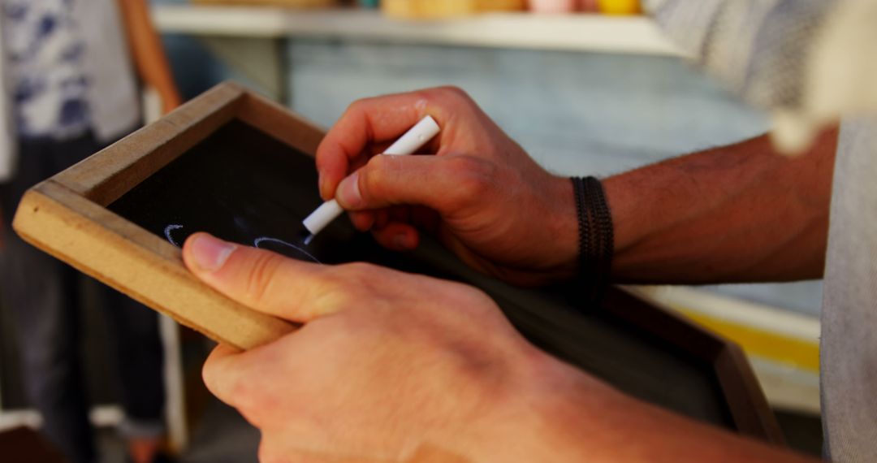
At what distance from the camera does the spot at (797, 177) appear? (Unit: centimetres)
In camera coordinates, the spot at (797, 177) has a depth of 46.8 centimetres.

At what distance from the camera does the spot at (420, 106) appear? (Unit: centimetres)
In camera coordinates, the spot at (420, 106) has a depth of 44.7 centimetres.

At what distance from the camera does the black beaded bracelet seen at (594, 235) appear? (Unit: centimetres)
In camera coordinates, the black beaded bracelet seen at (594, 235) has a depth of 45.2 centimetres.

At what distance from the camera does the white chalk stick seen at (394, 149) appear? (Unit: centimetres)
In camera coordinates, the white chalk stick seen at (394, 149) has a depth of 43.9 centimetres.

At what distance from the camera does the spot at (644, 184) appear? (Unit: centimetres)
In camera coordinates, the spot at (644, 184) has a depth of 47.5 centimetres.

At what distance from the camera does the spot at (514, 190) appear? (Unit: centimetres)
In camera coordinates, the spot at (514, 190) has a depth of 43.0 centimetres.

